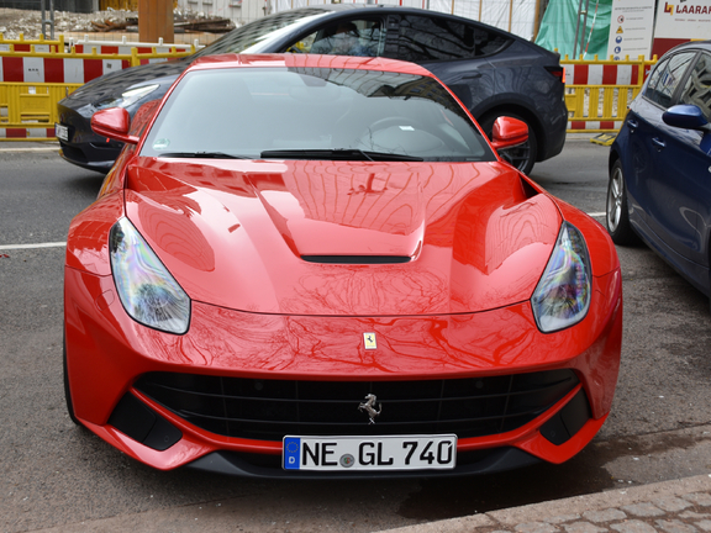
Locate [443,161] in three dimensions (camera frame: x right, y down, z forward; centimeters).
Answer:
(40, -48, 380)

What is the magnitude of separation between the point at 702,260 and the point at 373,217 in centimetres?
233

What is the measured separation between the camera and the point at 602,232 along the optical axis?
10.8ft

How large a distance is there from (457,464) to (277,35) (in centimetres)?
562

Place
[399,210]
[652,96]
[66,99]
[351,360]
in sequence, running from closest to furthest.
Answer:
[351,360] < [399,210] < [652,96] < [66,99]

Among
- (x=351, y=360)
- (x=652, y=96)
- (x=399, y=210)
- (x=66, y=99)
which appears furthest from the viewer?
(x=66, y=99)

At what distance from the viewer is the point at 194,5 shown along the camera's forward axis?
88.8 ft

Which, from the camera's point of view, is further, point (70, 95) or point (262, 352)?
point (70, 95)

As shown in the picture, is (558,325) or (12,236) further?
(12,236)

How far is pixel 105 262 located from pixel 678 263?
3422 millimetres

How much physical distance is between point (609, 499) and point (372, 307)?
0.94m

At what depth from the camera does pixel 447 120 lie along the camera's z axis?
410cm

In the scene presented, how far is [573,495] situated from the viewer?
9.47 feet

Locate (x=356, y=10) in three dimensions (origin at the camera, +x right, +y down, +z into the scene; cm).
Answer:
(1, -235, 776)

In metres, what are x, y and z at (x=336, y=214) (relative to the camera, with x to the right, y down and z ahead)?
(-0.07, -0.19, 3.06)

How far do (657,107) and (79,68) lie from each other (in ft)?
26.6

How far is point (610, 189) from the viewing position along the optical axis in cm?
633

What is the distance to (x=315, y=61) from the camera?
4.38 metres

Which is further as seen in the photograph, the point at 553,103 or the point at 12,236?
the point at 553,103

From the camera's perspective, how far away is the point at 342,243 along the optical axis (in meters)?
2.87

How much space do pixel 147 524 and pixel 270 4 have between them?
21.0m

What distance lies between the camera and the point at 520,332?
260 cm

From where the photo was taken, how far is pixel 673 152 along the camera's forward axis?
16.3ft
